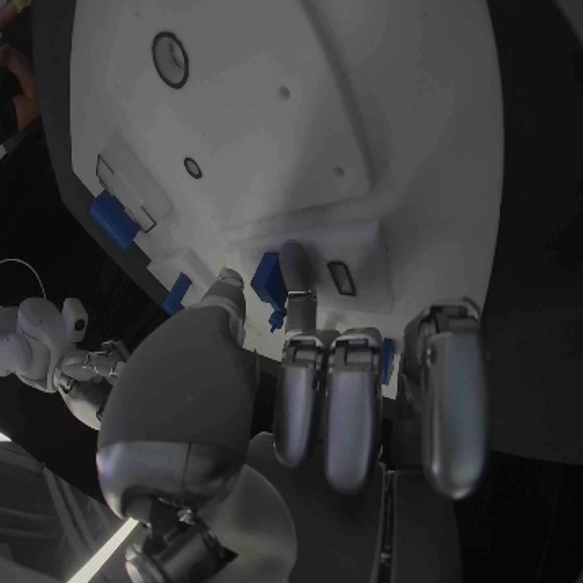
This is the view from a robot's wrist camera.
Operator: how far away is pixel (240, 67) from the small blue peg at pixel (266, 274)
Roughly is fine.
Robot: 3 inches
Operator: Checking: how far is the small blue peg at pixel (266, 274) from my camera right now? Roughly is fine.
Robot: 5 inches
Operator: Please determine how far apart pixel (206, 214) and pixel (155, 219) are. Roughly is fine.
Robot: 2 inches
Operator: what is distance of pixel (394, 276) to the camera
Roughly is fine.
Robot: 5 inches
